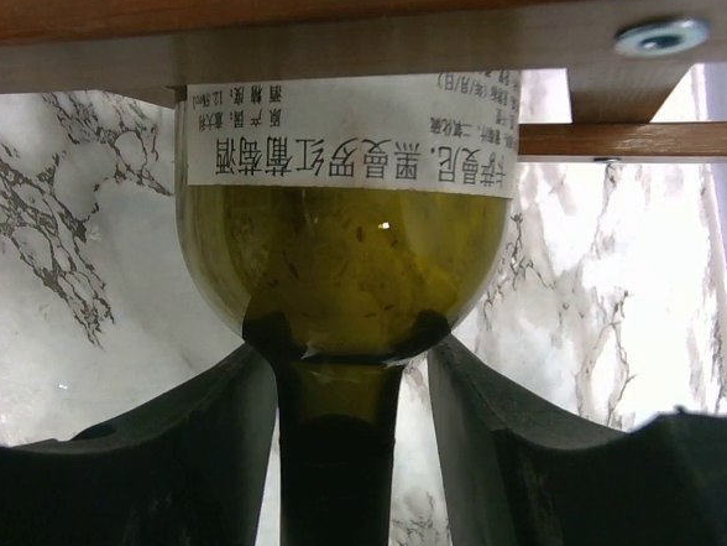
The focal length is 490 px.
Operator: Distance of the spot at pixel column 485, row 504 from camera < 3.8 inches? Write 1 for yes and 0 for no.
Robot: 1
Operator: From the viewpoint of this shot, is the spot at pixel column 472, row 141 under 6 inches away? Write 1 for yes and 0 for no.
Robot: 1
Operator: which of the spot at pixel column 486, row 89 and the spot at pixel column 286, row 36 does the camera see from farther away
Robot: the spot at pixel column 486, row 89
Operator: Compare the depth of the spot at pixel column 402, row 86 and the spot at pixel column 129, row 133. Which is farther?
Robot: the spot at pixel column 129, row 133
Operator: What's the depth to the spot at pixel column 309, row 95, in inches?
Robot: 3.0 inches
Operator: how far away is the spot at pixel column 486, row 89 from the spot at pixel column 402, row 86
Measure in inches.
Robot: 0.7 inches
